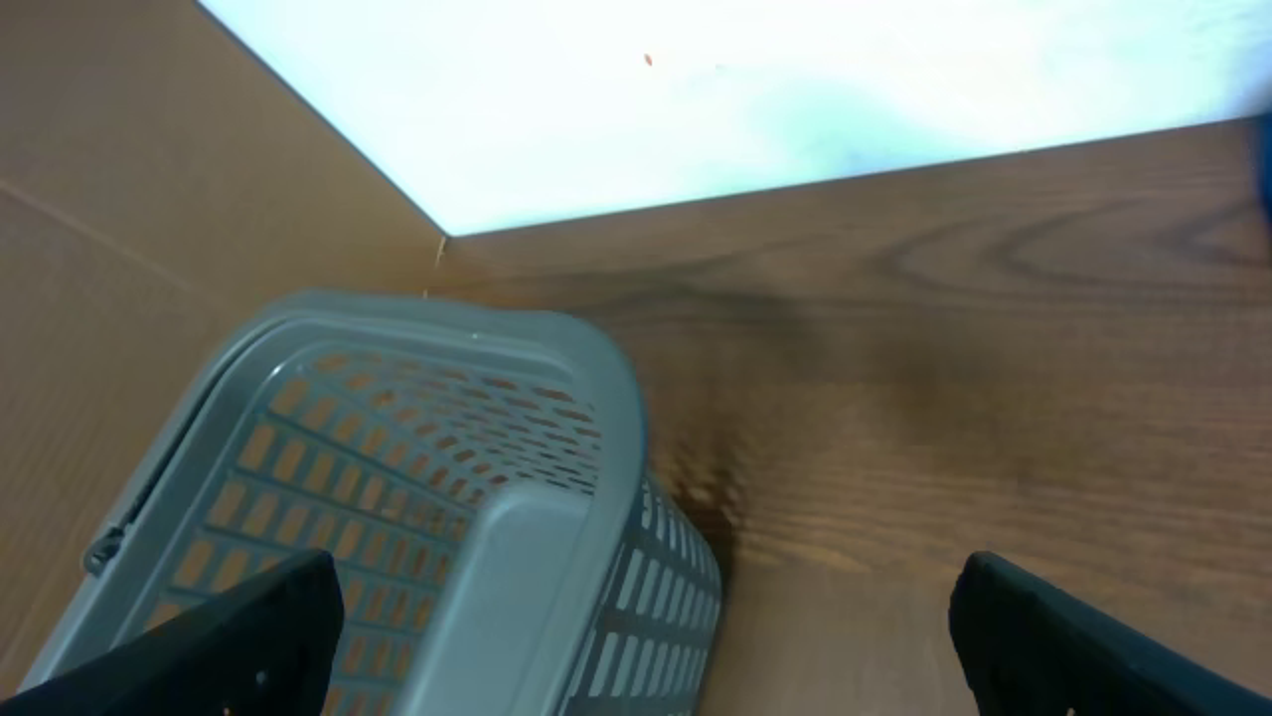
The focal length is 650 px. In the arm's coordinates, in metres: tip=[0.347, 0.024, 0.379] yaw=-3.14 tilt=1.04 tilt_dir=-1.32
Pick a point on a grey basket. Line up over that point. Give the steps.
Grey basket: pixel (404, 434)
Spot straight below the gripper: (873, 705)
Offset right in the picture: about -0.287 m
Offset up in the picture: about 0.170 m
Picture right, in the arm's axes = (cos(yaw), sin(yaw)) = (cos(-3.14), sin(-3.14)) = (-1.000, -0.002)
Picture up, in the arm's axes = (-sin(yaw), cos(yaw)) = (0.002, -1.000)
Move = offset right * picture right + offset up * picture up = -0.287 * (-1.000, -0.002) + 0.170 * (0.002, -1.000) = (0.287, -0.169) m
New position = tip + move = (0.347, 0.024) + (0.287, -0.169) = (0.634, -0.145) m
Distance to move = sqrt(0.287^2 + (-0.169)^2) = 0.333 m
Already lined up (within 0.02 m)? 0.333 >= 0.02, so no
